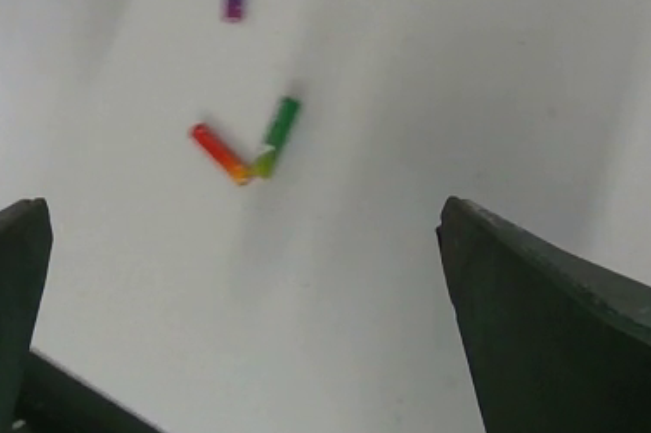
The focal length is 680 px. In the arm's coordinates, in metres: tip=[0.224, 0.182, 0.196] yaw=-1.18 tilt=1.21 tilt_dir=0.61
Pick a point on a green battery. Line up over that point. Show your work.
Green battery: pixel (288, 108)
Where the gripper would land: (450, 263)
Offset right in the image ≈ -0.072 m
Offset up in the image ≈ 0.080 m
Image right, in the arm's axes = (cos(yaw), sin(yaw)) = (cos(-1.18), sin(-1.18)) = (0.381, -0.925)
Image up, in the arm's axes = (-sin(yaw), cos(yaw)) = (0.925, 0.381)
Move = offset right * image right + offset up * image up = -0.072 * (0.381, -0.925) + 0.080 * (0.925, 0.381) = (0.047, 0.097) m
Goal = tip + move = (0.224, 0.182) + (0.047, 0.097) = (0.271, 0.279) m
Distance to move = sqrt(0.047^2 + 0.097^2) = 0.108 m
Already lined up (within 0.02 m)? 0.108 >= 0.02, so no
